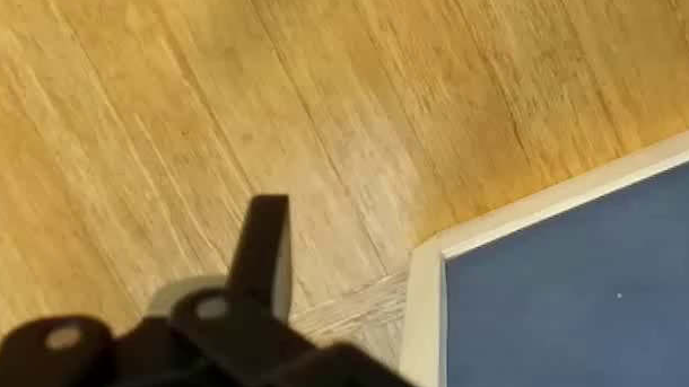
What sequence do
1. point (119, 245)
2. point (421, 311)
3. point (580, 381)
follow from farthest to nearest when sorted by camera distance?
point (119, 245) > point (421, 311) > point (580, 381)

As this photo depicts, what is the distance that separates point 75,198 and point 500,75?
672 mm

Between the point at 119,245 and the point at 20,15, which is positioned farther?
the point at 119,245

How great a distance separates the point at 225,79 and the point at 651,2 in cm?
61.0

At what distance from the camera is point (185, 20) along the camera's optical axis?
46.58 inches

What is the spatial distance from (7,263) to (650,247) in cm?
96.5

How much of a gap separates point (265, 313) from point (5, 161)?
4.185ft

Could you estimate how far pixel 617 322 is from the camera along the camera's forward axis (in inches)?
33.17

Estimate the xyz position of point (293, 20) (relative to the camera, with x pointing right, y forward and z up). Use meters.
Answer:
(-0.073, 1.168, 0.247)

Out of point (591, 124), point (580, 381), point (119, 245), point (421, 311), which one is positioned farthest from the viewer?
point (119, 245)

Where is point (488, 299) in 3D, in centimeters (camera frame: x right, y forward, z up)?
(17.6, 102.3, -12.9)

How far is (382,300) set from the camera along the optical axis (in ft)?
4.210

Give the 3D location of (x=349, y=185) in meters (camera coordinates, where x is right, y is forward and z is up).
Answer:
(0.008, 1.231, 0.013)

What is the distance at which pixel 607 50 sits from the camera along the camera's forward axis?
114.7 cm

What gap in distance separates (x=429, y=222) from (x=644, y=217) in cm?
32.2

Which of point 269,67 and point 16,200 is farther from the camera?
point 16,200

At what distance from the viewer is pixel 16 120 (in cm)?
126.1

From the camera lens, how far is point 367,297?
1283 mm

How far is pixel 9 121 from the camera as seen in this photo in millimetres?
1262

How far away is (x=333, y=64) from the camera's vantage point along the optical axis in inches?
46.48

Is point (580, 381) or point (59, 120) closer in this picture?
point (580, 381)

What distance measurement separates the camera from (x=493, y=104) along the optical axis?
1.181 metres

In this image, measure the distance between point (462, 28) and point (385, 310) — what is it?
446mm
